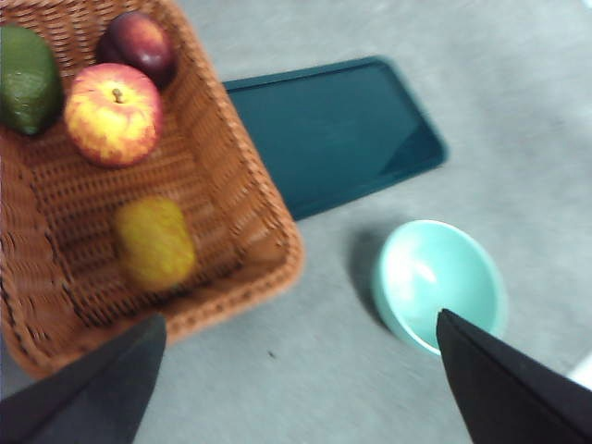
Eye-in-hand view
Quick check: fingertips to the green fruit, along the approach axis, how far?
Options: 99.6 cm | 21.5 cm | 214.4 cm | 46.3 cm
21.5 cm

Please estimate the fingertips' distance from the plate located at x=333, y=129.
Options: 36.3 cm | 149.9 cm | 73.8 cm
36.3 cm

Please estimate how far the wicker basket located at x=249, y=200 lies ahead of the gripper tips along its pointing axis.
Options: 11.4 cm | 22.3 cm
22.3 cm

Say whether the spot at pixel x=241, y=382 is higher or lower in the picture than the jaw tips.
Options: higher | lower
lower

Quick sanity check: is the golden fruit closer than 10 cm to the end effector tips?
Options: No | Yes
No

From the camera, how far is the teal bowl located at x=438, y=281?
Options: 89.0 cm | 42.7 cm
42.7 cm

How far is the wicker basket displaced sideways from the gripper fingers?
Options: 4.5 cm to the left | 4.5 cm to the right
4.5 cm to the left

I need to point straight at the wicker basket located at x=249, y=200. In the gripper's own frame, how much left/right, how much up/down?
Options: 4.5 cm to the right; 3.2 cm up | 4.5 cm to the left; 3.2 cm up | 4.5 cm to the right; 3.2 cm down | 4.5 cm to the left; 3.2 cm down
4.5 cm to the left; 3.2 cm down

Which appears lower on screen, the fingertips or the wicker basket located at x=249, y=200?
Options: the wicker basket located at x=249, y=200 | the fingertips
the fingertips

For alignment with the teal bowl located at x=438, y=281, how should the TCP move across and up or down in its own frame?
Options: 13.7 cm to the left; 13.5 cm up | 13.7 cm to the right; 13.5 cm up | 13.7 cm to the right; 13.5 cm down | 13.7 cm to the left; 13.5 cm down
13.7 cm to the right; 13.5 cm down

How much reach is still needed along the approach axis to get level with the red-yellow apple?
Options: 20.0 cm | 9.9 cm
20.0 cm

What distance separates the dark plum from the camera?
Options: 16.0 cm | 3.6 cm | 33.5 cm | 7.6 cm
33.5 cm

